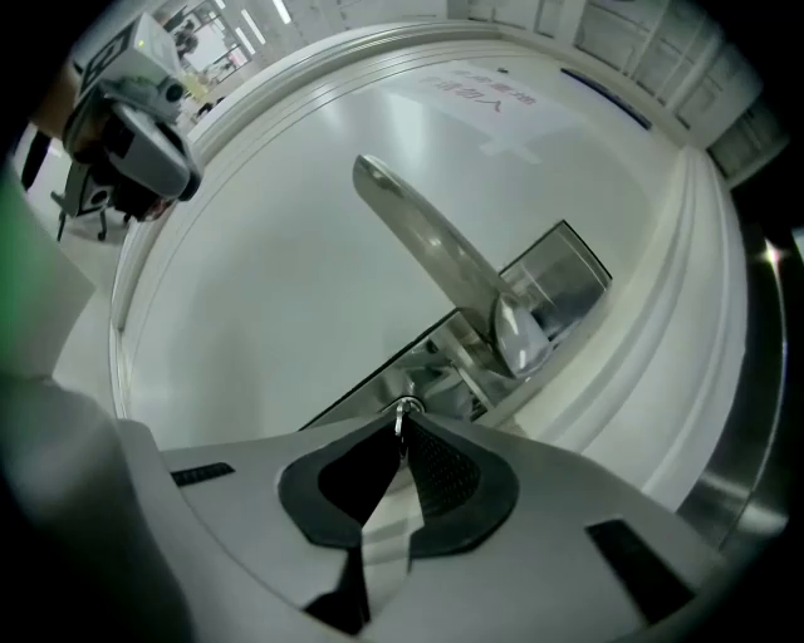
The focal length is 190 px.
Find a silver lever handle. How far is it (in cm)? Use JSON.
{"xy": [504, 322], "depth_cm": 6.7}
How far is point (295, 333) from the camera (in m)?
0.156
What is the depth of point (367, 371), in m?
0.142
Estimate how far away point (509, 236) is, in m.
0.140
